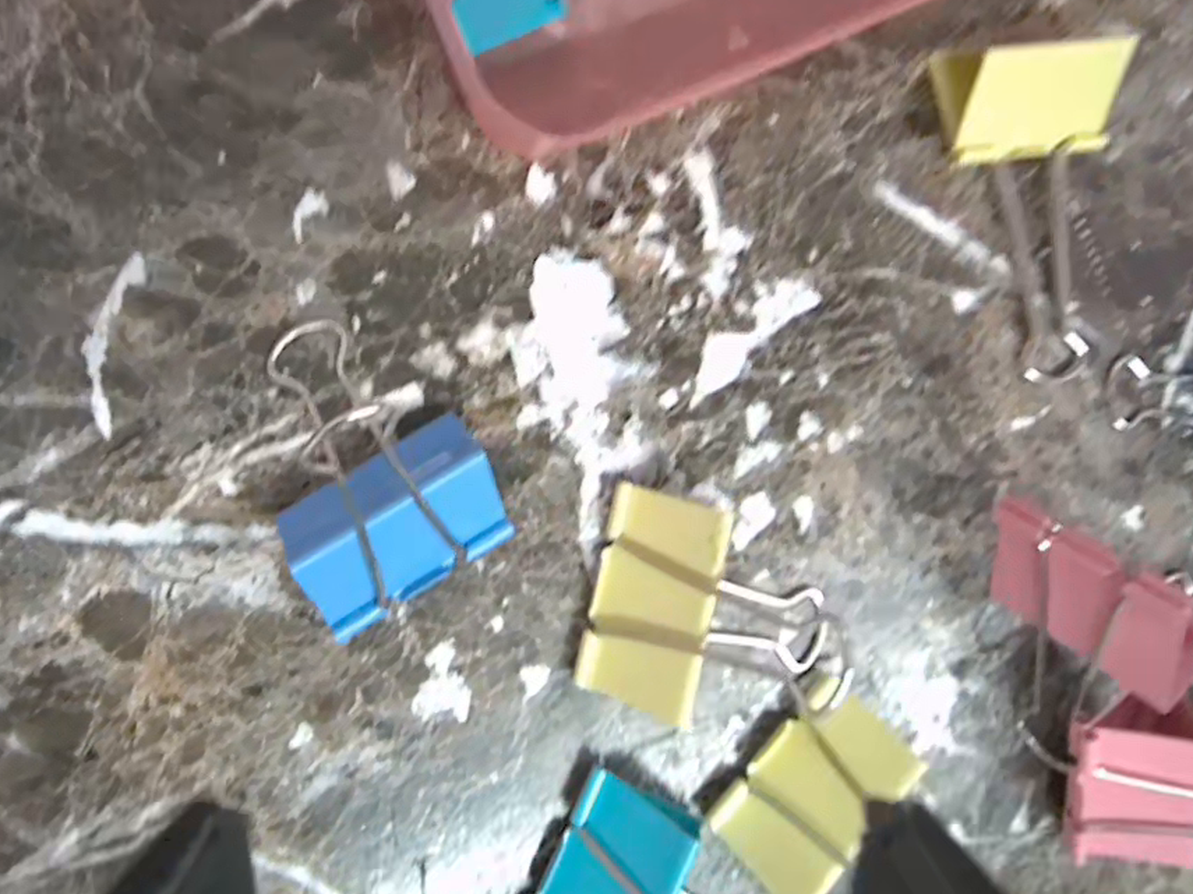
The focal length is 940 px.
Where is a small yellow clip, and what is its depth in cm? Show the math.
Pixel: (1024, 98)
Edges: (939, 110), (1116, 93)
Span in the image = √((1116 - 939)² + (110 - 93)²) = 178 px
Physical span ≈ 5.4 cm
Depth = focal length · physical span / span in the image = 940 · 5.4 / 178 = 28.5 cm
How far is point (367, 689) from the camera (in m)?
0.24
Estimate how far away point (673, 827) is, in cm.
23.7
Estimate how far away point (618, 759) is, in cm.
25.2
